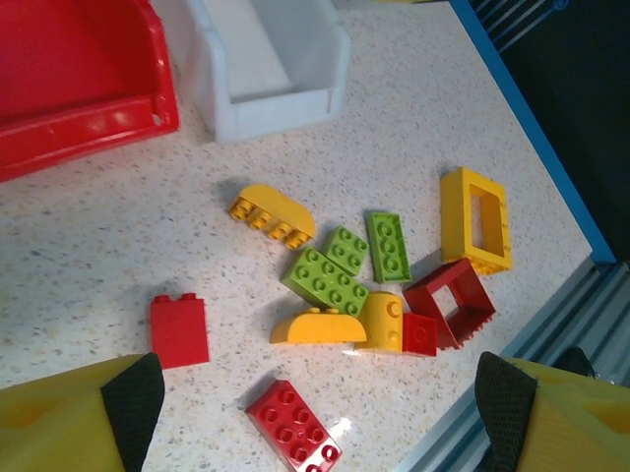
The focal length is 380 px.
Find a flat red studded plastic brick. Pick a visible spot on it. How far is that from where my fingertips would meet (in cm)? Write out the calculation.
Where the fingertips would meet: pixel (320, 376), depth ≈ 9.3 cm
Flat red studded plastic brick: pixel (293, 425), depth ≈ 25.0 cm
Forward = object depth - fingertip depth = 25.0 - 9.3 = 15.7 cm
Right of the fingertips ≈ -1.5 cm
Down from the fingertips ≈ 9.1 cm
Straight-line distance = √(forward² + right² + down²) = √(15.7² + (-1.5)² + 9.1²) = 18.2 cm
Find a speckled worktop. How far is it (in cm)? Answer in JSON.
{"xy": [97, 256], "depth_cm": 24.4}
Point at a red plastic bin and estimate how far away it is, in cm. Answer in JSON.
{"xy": [69, 88], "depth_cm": 26.4}
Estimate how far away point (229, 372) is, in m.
0.26
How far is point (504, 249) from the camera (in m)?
0.39
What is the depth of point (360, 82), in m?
0.41
